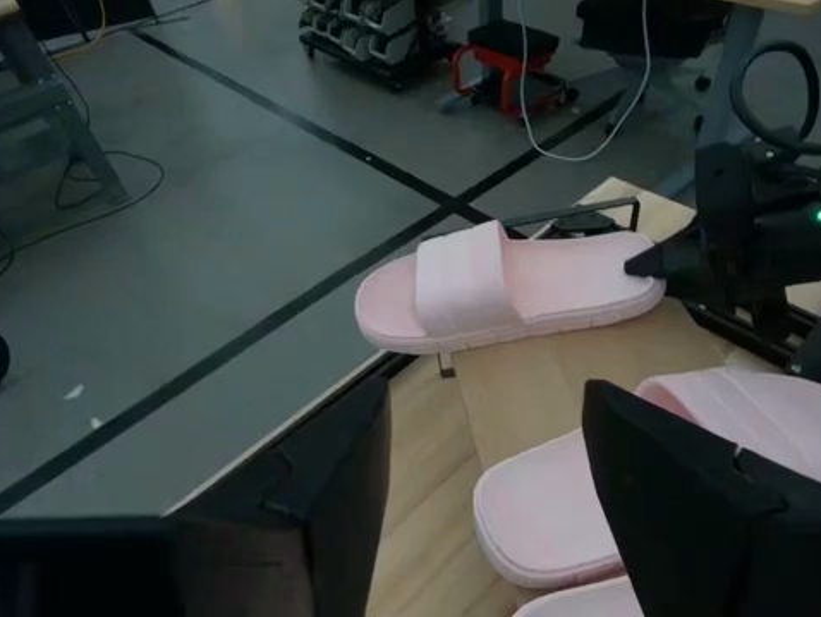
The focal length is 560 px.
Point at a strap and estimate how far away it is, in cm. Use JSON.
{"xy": [462, 298], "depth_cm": 41.1}
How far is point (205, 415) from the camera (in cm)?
162.5
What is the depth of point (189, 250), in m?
2.198
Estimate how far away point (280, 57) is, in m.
3.507
